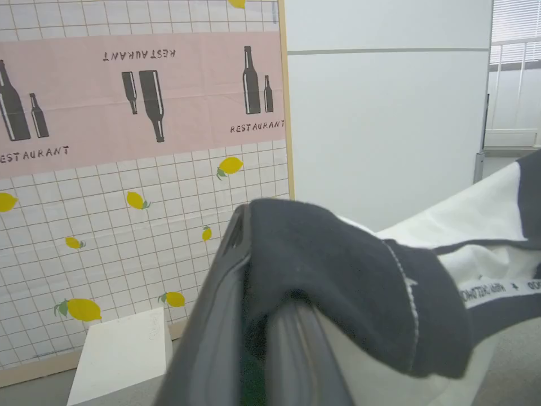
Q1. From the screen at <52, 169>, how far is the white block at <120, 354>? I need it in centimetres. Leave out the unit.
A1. 50.6

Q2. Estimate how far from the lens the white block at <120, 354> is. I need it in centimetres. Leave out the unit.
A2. 68.0

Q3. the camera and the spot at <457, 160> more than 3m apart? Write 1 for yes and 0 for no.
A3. 0

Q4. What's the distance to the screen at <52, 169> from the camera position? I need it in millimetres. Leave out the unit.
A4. 620

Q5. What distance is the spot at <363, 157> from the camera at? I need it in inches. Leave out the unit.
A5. 48.5

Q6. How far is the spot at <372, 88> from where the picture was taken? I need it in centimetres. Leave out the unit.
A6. 115.0

